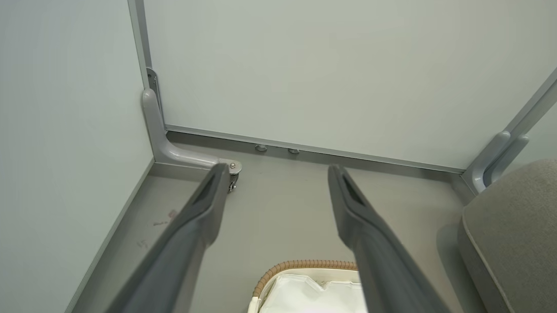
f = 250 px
Q: I'd like to know which is nearer the camera: pixel (x=163, y=65) or pixel (x=111, y=111).
a) pixel (x=111, y=111)
b) pixel (x=163, y=65)
A: a
Q: How much deeper does pixel (x=407, y=214) sit in the image than pixel (x=283, y=83)?
a) 23 cm
b) 11 cm
c) 49 cm
A: b
Q: Distance of pixel (x=333, y=71) from the lens?
a) 31 cm
b) 58 cm
A: b
Q: What is the true 3D distance from pixel (x=283, y=83) to pixel (x=333, y=71)?
a) 18 cm
b) 28 cm
c) 8 cm
d) 12 cm
A: d
